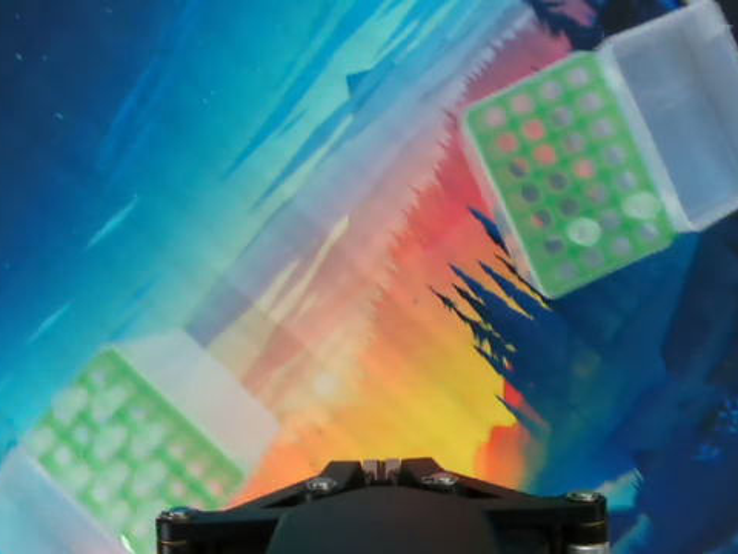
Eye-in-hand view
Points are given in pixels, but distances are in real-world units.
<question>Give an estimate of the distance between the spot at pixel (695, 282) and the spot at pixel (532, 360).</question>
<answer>14.3 cm</answer>
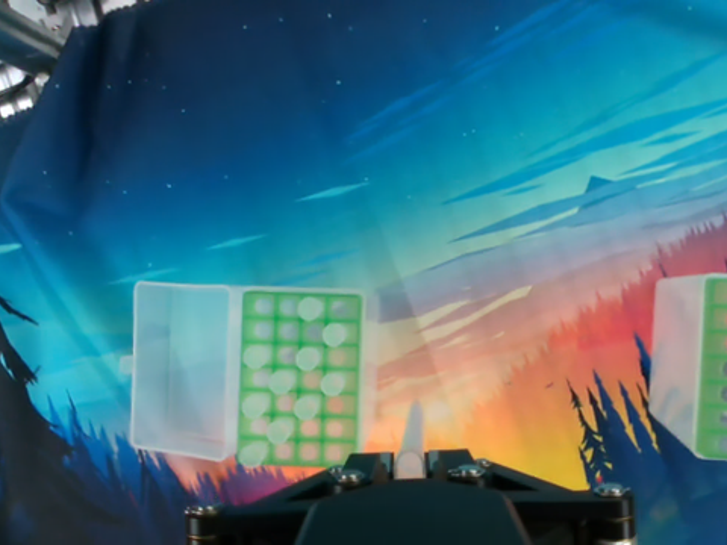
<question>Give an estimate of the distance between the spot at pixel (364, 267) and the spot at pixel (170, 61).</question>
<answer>25.4 cm</answer>
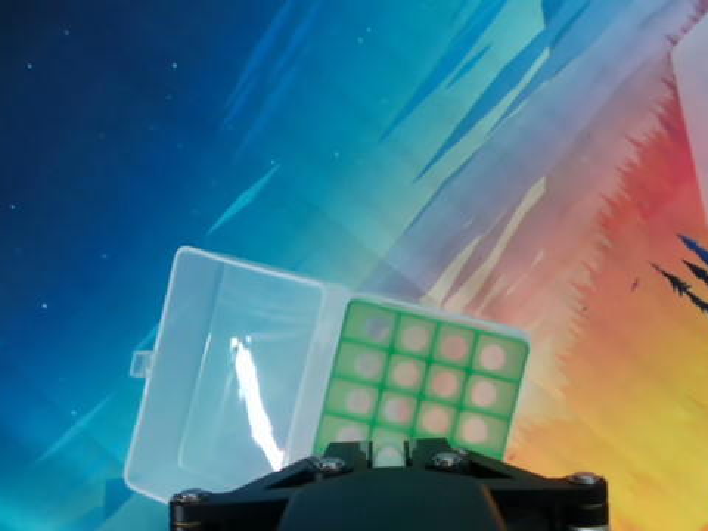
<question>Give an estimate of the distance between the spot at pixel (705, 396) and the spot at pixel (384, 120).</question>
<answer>27.1 cm</answer>
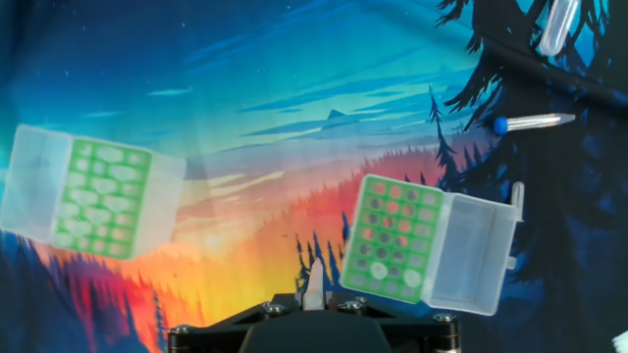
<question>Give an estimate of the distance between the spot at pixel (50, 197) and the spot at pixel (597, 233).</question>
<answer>73.3 cm</answer>
